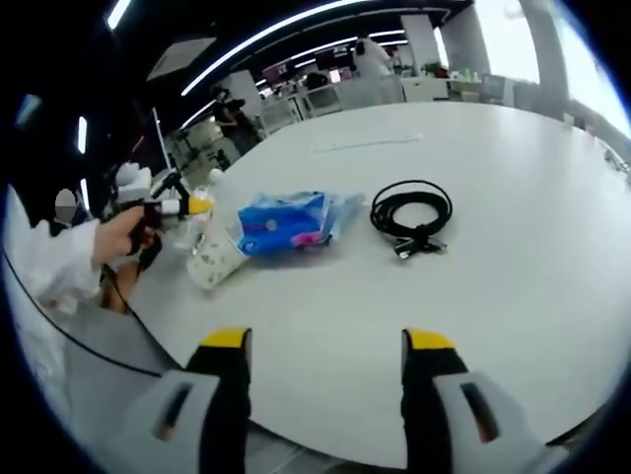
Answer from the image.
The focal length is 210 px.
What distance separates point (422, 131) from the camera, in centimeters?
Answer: 46.6 centimeters
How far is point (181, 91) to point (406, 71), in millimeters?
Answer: 5576 millimeters
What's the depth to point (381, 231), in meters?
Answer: 0.254 meters
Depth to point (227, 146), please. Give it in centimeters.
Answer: 381.6 centimeters
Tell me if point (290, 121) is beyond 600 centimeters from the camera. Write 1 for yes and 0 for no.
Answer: 0
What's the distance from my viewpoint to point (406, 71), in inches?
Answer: 132.8 inches
